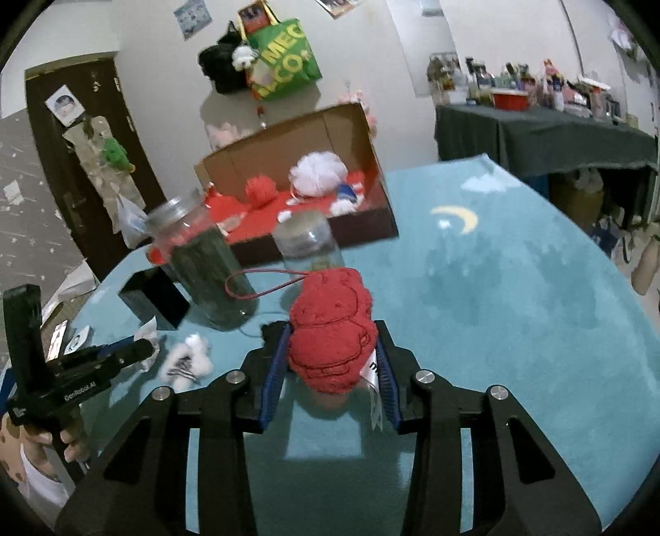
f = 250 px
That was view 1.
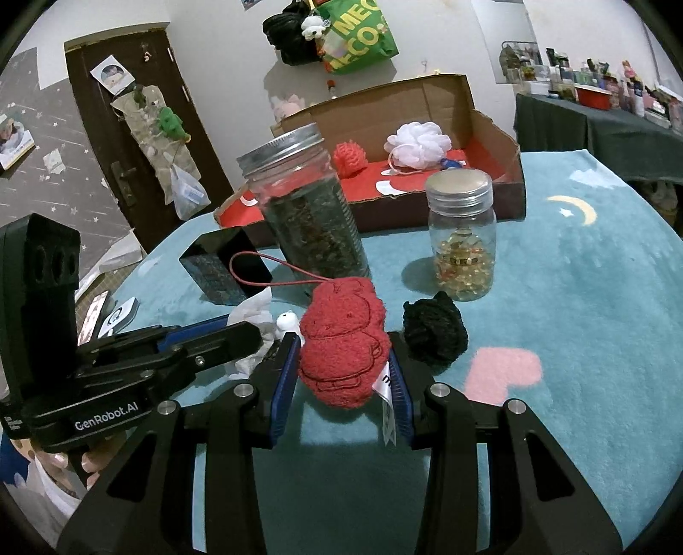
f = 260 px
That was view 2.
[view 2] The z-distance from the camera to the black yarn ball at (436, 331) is 12 centimetres.
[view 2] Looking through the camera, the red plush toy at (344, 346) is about 10 centimetres away.
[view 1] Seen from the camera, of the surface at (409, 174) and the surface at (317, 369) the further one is the surface at (409, 174).
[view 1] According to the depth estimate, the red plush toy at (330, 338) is 10 centimetres from the camera.
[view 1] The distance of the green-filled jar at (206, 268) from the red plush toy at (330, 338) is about 13 centimetres.
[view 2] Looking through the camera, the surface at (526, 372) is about 10 centimetres away.
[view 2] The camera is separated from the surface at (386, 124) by 40 centimetres.
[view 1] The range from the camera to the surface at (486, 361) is 12 centimetres.
